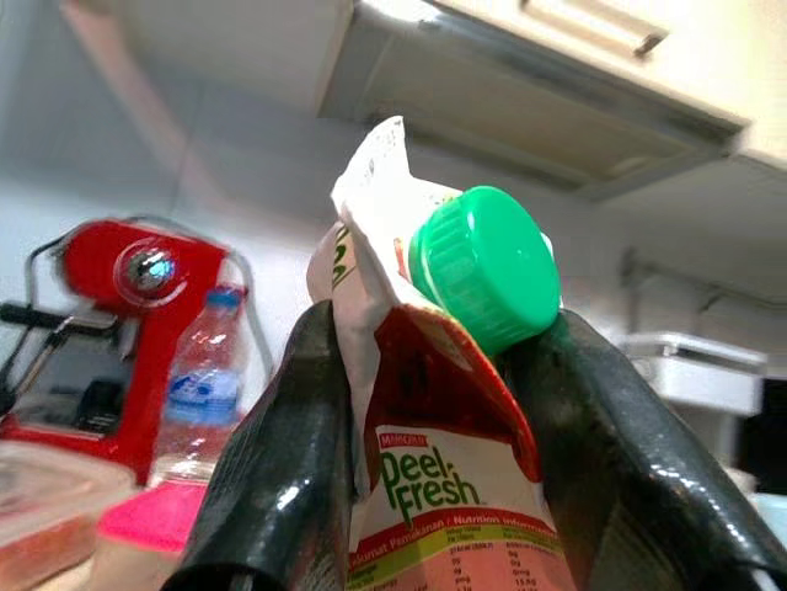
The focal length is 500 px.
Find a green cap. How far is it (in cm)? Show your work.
Pixel: (482, 264)
Edges: (434, 212), (547, 325)
Apparent size = √((547 − 434)² + (325 − 212)²) = 160 px
True size ≈ 2.4 cm
Distance = focal length × true size / apparent size = 500 × 2.4 / 160 = 7.5 cm
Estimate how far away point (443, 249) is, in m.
0.072
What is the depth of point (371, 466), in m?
0.083
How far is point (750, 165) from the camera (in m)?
0.711
